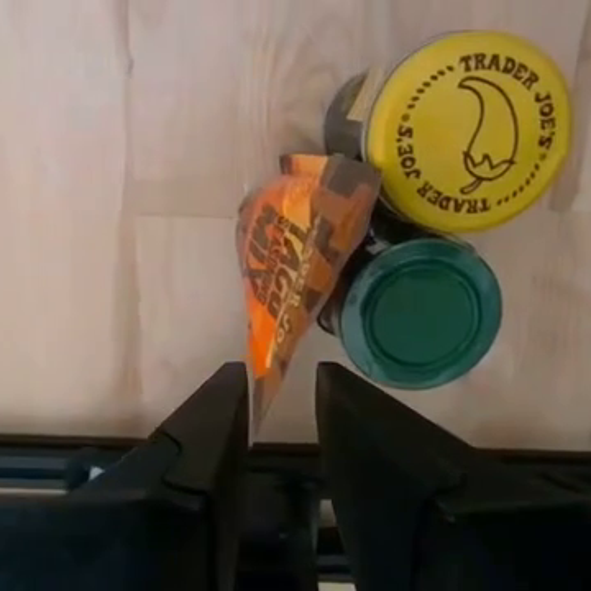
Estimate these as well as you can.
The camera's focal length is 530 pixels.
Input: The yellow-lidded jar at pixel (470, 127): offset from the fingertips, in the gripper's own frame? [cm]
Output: 4.7 cm right / 5.1 cm up / 3.6 cm forward.
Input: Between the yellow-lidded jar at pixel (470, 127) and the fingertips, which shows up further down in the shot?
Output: The fingertips.
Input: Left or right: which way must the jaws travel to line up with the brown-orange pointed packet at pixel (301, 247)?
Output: Right.
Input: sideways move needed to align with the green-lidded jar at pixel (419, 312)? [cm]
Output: 4.0 cm right.
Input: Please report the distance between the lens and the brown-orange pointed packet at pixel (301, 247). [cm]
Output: Around 15.5 cm.
